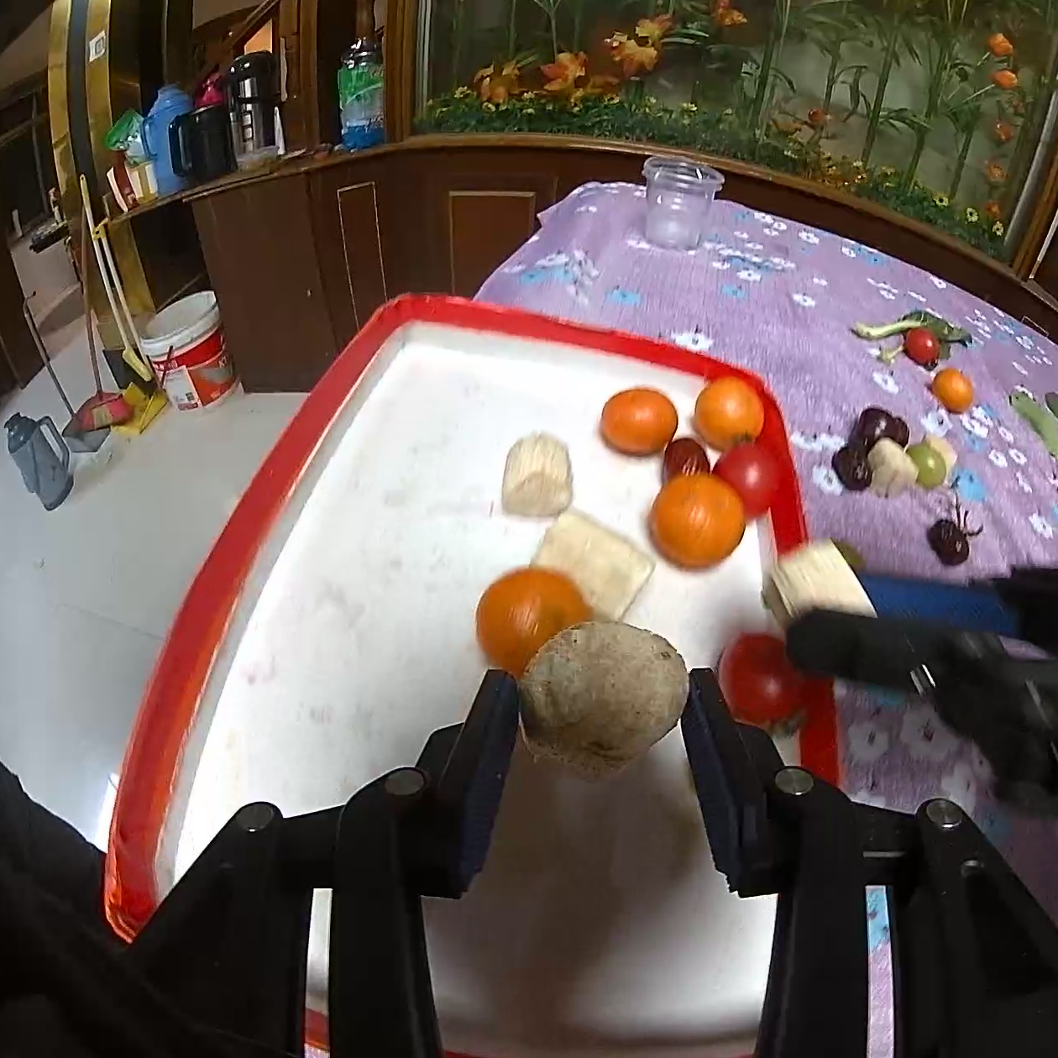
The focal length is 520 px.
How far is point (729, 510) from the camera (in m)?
0.188
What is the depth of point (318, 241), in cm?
101.6
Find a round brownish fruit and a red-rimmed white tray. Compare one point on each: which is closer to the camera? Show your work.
Round brownish fruit: pixel (603, 704), depth ~ 10.6 cm
Red-rimmed white tray: pixel (330, 421), depth ~ 19.6 cm
Comparison: 10.6 < 19.6
Answer: round brownish fruit
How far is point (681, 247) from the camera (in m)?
0.439
